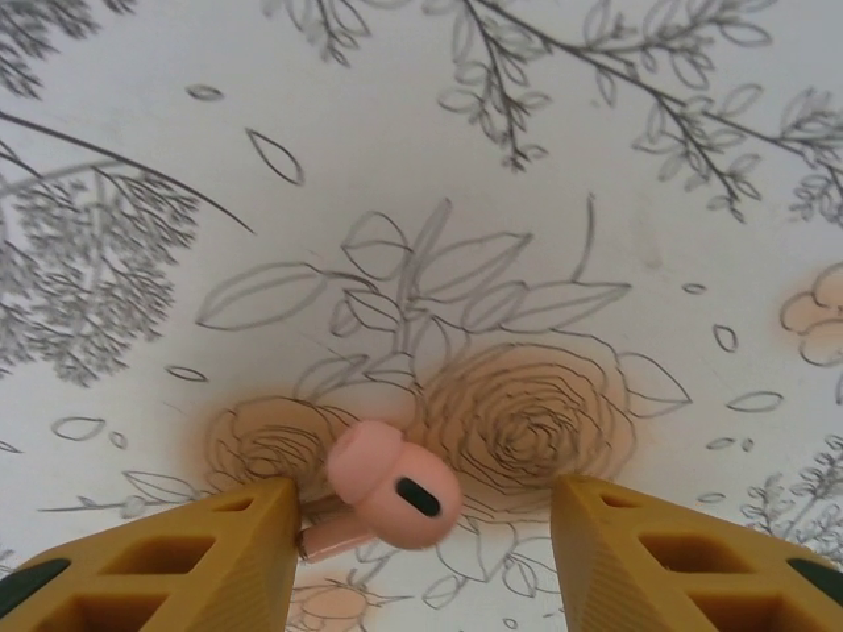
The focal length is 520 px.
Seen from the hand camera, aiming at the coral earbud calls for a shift up.
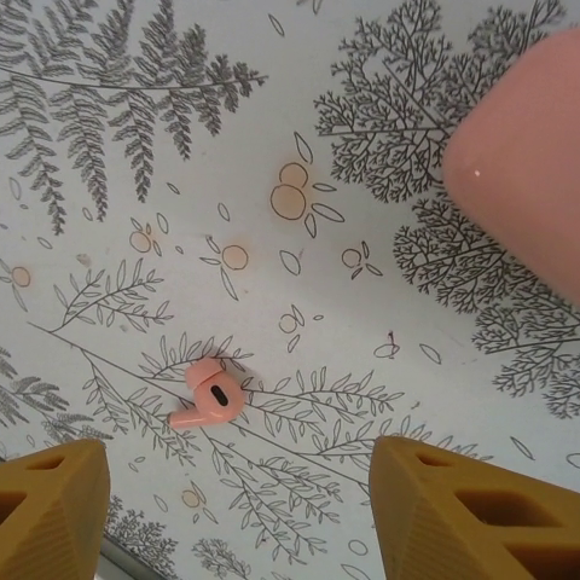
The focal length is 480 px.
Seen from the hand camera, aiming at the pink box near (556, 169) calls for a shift up.
